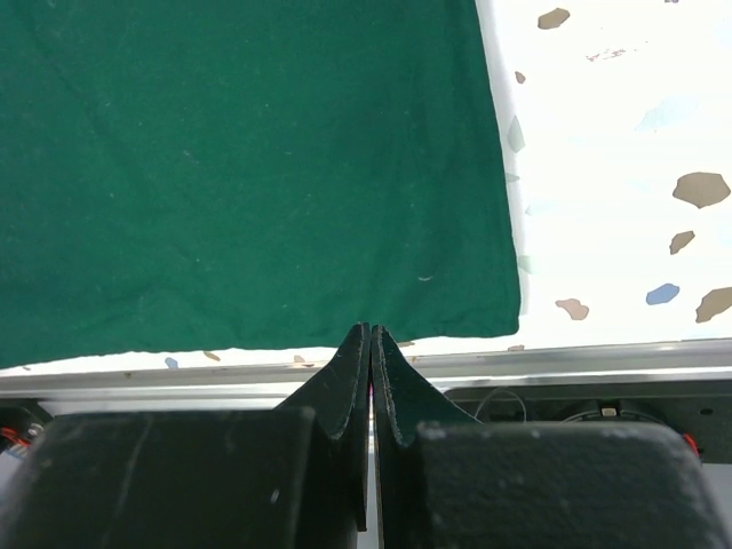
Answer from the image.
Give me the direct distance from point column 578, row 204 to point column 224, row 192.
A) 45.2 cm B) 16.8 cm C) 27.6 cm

B

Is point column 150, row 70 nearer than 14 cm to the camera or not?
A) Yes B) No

B

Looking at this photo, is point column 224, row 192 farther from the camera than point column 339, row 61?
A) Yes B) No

A

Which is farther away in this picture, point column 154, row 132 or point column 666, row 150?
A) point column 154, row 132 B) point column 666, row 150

A

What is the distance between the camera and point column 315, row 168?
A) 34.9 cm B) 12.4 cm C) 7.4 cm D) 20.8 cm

D

